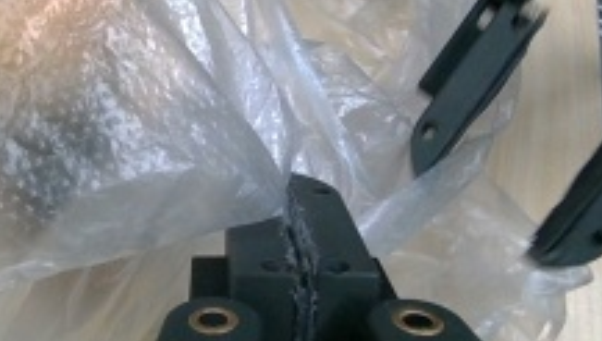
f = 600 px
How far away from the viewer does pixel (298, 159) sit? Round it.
About 15 cm.
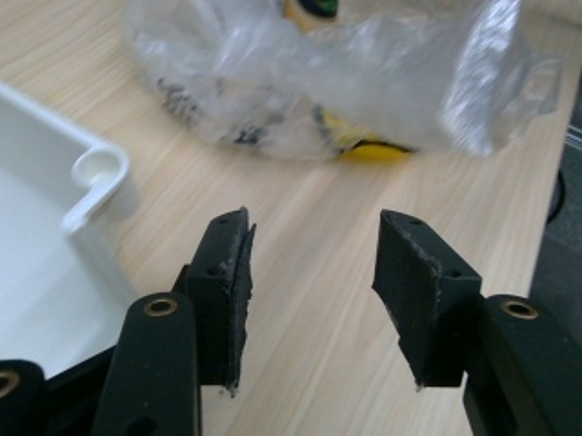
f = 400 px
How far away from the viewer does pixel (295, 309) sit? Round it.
About 20 cm.
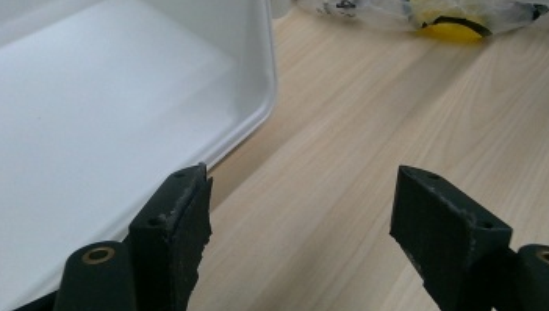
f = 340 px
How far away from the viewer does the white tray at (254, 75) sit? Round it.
About 18 cm.
